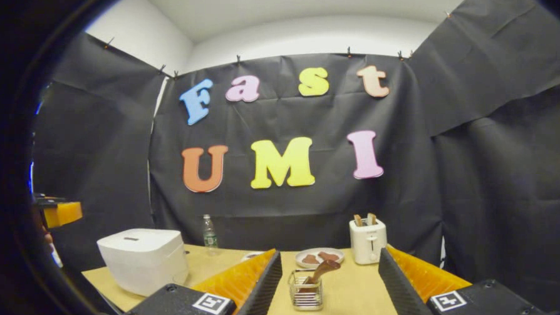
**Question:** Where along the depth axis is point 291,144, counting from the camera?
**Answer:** 1152 mm

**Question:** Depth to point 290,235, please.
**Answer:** 1026 mm

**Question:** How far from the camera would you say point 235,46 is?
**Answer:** 1558 mm

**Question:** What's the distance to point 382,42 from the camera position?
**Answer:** 1250 mm

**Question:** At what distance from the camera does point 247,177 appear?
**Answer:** 1134 mm

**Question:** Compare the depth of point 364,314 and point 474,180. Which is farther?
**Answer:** point 474,180

